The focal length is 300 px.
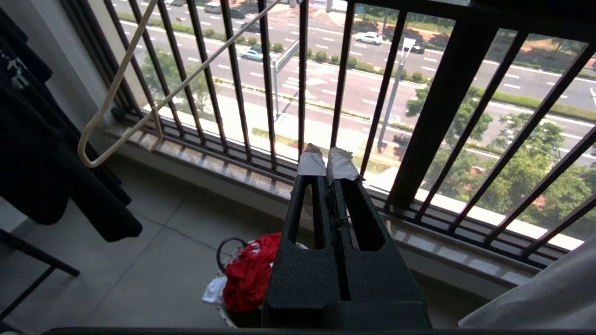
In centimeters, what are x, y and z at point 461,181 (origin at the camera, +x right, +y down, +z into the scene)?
(53.2, 4.8, 101.3)

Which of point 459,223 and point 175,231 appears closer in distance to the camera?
point 459,223

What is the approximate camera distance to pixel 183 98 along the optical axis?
4.340 feet

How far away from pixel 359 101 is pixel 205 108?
69.7cm

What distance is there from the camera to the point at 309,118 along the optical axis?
108.1cm

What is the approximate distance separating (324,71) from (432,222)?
69.2 centimetres

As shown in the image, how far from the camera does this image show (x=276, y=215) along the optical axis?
140.7 centimetres

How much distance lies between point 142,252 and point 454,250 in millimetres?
1349

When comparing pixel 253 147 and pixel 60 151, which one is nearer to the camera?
pixel 60 151

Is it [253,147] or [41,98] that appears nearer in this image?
[41,98]

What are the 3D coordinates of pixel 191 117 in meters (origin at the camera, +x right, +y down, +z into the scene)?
(-0.512, -0.230, 1.412)

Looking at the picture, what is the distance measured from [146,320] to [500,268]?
4.522 feet

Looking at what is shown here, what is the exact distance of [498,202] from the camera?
1007mm

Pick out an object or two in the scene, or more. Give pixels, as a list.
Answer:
- laundry basket (225, 249)
- hanger (111, 96)

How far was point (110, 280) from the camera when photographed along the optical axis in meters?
1.341

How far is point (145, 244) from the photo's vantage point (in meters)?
1.449

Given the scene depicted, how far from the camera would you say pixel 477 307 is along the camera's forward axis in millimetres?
1229

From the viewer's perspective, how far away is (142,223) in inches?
59.70
